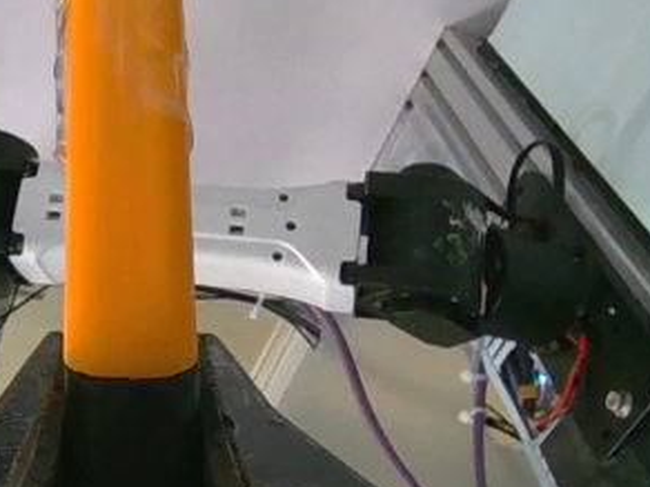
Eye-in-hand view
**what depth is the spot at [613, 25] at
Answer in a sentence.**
The depth of the spot at [613, 25] is 25.3 inches.

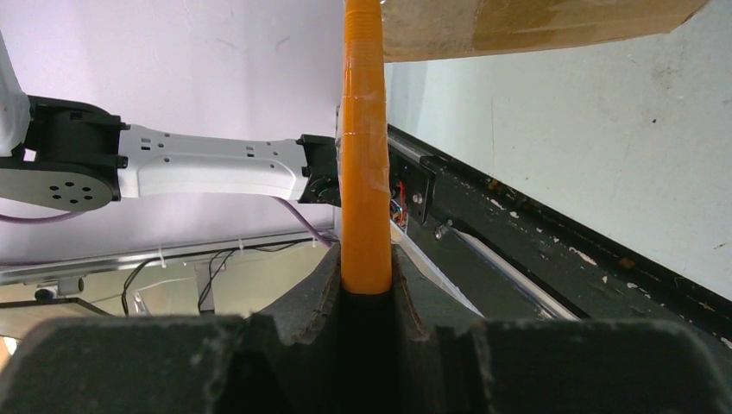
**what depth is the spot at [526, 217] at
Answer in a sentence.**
The depth of the spot at [526, 217] is 12.7 inches.

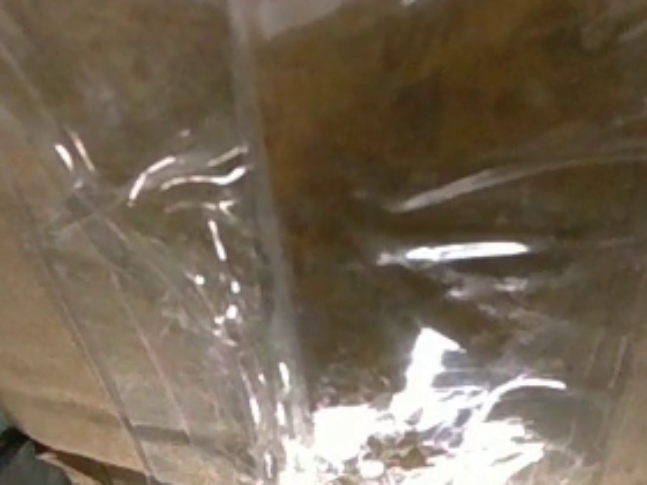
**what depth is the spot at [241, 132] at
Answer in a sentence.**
The depth of the spot at [241, 132] is 2.4 inches.

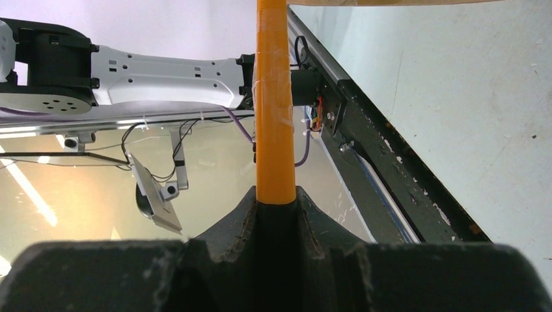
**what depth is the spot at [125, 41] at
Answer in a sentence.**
The depth of the spot at [125, 41] is 25.8 inches.

